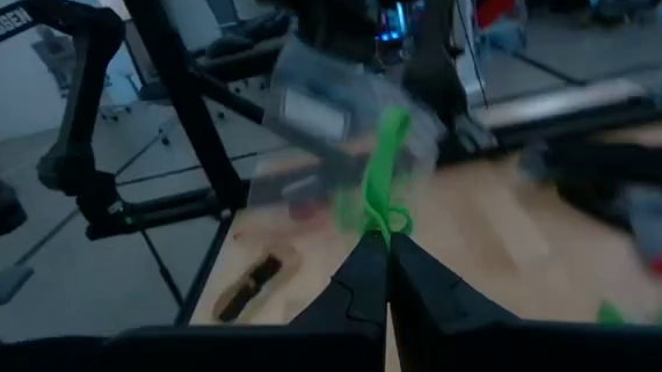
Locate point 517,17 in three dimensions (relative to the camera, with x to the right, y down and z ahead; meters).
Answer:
(1.858, -1.672, 3.637)

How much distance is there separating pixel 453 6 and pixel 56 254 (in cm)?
237.2

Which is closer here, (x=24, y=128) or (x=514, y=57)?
(x=514, y=57)

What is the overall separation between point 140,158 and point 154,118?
0.75 metres

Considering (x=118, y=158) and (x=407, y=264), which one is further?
(x=118, y=158)

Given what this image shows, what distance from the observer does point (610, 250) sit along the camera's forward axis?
37.1cm

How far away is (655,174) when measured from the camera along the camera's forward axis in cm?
41.5

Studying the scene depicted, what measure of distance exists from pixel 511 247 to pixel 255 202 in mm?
407

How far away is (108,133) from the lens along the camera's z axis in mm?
3811

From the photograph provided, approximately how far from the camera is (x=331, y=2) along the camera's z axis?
0.953 feet

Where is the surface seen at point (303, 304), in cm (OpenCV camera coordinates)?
(-3.1, 13.3, 42.4)

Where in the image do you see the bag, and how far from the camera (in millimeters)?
(320, 103), 285 millimeters

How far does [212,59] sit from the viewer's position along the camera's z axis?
0.88 metres

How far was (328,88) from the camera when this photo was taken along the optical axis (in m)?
0.29

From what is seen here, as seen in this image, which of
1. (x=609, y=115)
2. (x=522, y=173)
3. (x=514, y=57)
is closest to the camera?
(x=522, y=173)

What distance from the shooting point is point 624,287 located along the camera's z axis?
332 millimetres

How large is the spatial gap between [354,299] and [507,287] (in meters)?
0.36

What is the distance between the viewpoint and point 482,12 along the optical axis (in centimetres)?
362.3
